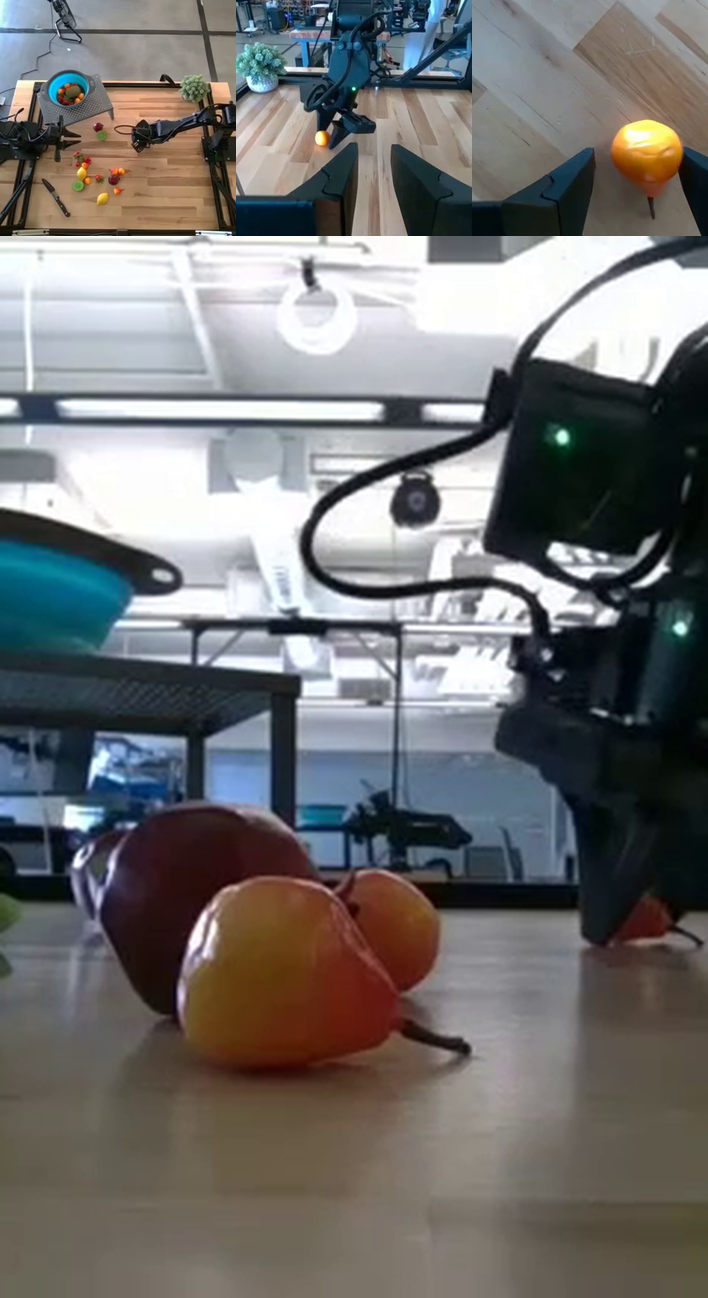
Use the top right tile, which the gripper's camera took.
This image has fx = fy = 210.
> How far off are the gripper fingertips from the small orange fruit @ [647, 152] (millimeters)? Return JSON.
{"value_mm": 24}
